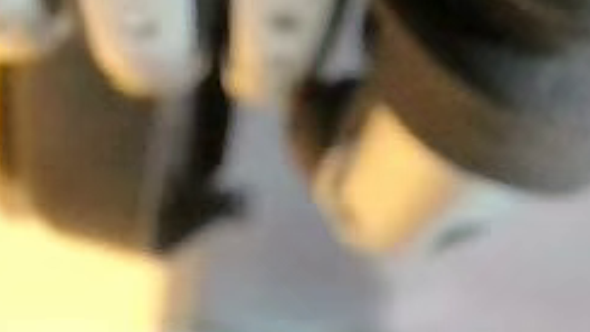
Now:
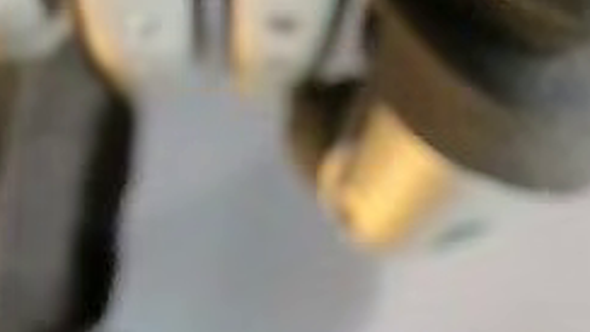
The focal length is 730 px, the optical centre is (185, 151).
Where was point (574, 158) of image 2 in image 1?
on the gripper
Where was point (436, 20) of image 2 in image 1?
on the gripper
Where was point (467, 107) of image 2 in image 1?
on the gripper
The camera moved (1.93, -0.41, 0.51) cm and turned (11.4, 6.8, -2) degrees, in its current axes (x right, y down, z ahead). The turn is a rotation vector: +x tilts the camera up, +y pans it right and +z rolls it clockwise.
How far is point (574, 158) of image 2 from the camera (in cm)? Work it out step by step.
In image 1: it moves with the camera, so can't triangulate
Estimated depth ≈ 7.4 cm
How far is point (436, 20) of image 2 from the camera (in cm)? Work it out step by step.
In image 1: it moves with the camera, so can't triangulate
Estimated depth ≈ 6.7 cm
